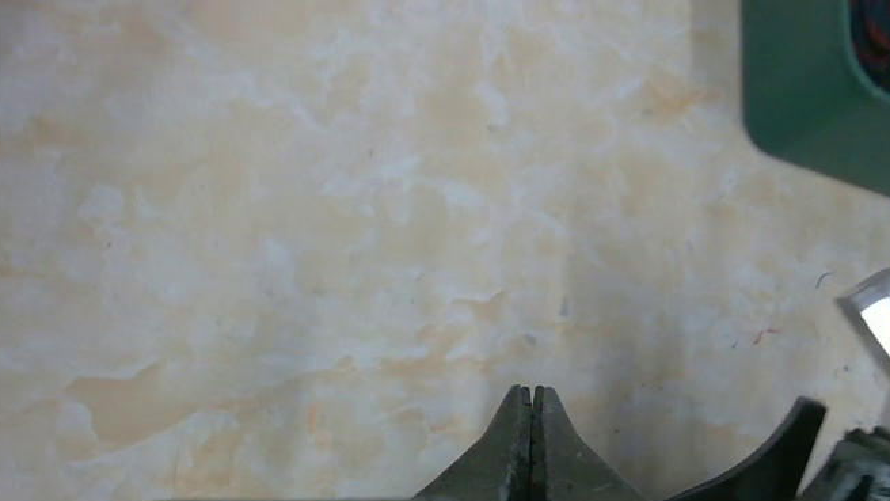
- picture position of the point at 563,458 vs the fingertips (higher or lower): lower
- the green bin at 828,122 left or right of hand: right
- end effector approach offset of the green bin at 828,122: 21.2 centimeters
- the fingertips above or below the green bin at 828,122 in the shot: below
